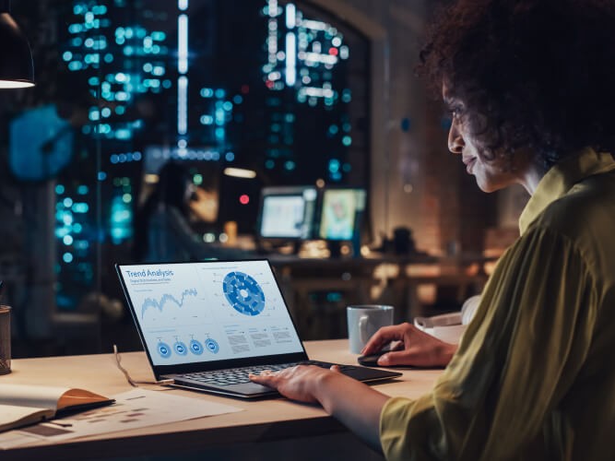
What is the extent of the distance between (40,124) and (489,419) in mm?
3914

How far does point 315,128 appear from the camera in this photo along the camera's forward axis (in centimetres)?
768

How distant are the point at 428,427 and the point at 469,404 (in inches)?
2.6

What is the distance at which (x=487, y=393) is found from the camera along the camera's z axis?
42.4 inches

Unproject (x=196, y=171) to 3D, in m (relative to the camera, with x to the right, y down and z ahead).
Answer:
(-0.82, -0.44, 6.59)

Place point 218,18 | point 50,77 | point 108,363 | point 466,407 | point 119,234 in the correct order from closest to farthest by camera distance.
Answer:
point 466,407, point 108,363, point 50,77, point 119,234, point 218,18

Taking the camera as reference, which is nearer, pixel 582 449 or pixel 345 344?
pixel 582 449

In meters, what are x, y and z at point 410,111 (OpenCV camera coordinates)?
(0.93, -1.07, 7.98)

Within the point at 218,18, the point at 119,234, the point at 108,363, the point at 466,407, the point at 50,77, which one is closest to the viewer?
the point at 466,407

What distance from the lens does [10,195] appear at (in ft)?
14.9

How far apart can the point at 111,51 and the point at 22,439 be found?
439 cm

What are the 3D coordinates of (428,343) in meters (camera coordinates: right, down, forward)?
(0.24, 0.22, 1.74)

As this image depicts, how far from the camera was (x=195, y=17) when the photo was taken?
6.59 metres

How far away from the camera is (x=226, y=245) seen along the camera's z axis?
21.8ft

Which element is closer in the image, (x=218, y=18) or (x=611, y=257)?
(x=611, y=257)

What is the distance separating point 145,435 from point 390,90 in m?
6.99

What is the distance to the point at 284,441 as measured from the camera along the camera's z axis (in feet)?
5.23

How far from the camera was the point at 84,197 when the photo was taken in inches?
186

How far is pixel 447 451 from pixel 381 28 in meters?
7.13

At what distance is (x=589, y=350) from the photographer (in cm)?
113

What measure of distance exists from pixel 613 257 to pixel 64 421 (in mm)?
776

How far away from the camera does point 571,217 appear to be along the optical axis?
1115 mm

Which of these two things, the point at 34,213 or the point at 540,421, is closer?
the point at 540,421
